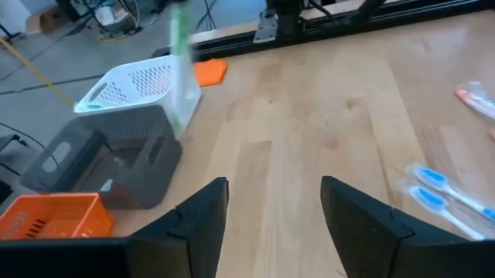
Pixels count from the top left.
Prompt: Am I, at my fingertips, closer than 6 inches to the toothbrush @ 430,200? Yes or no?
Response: No

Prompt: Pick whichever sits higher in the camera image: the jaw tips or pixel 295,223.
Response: The jaw tips

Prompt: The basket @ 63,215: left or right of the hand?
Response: Left

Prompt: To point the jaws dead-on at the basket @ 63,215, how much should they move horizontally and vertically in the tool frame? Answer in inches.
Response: Left by 11.3 inches, then down by 6.8 inches

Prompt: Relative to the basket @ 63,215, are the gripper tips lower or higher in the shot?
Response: Higher

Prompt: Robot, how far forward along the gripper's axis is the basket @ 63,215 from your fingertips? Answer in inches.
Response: 8.2 inches

